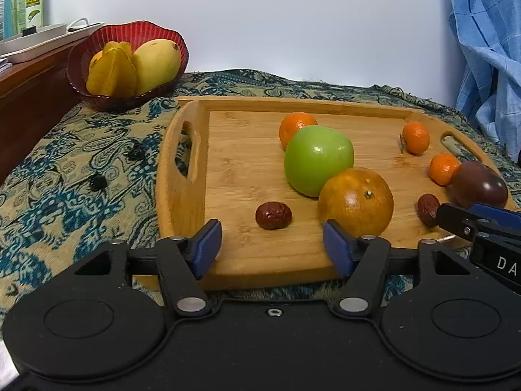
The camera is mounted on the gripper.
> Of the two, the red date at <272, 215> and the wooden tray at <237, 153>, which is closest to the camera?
the red date
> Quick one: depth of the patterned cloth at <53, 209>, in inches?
7.7 in
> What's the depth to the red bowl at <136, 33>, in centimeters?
46.1 cm
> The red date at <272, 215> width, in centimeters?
2.7 cm
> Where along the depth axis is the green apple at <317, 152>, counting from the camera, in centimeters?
21.3 cm
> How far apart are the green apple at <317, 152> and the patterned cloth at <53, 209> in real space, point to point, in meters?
0.246 m
